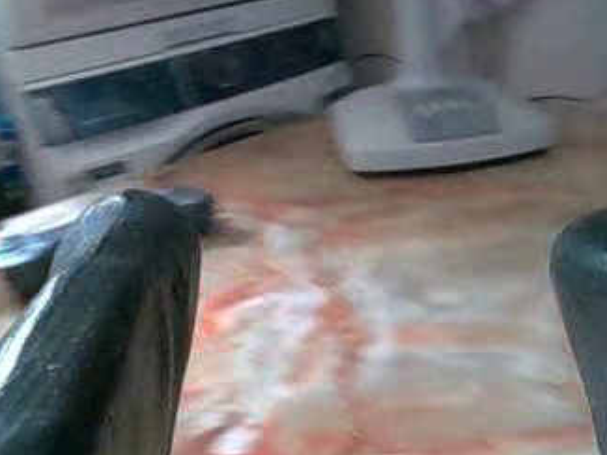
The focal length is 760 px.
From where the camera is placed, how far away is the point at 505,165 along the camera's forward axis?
81.5cm

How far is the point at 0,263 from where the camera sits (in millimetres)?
653

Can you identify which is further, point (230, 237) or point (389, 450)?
point (230, 237)

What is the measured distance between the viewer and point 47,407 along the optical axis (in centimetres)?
6.2

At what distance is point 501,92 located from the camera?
34.74 inches

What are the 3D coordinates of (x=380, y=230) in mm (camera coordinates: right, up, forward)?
(71, -2, 696)

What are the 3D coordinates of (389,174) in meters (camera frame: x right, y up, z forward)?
(0.096, 0.059, 0.831)

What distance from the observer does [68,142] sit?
1.066 metres

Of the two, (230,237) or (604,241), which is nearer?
(604,241)

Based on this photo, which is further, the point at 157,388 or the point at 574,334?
the point at 574,334

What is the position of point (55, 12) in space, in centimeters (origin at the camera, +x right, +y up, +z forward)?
(-33.6, 29.3, 102.9)

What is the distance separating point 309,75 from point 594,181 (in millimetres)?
642

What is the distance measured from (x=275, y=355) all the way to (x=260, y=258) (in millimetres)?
152

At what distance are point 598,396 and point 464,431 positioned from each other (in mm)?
363

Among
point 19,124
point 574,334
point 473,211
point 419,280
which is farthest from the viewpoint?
point 19,124

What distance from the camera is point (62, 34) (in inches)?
41.39

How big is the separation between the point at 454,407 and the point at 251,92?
2.757 feet

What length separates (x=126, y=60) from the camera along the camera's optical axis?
3.628 feet

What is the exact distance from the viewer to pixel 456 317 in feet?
1.793

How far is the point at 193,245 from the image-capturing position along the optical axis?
0.100 meters

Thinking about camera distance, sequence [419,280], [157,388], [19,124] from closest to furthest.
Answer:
[157,388] < [419,280] < [19,124]

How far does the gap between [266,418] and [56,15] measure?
0.760 meters

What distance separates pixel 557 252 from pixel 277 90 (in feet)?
3.811
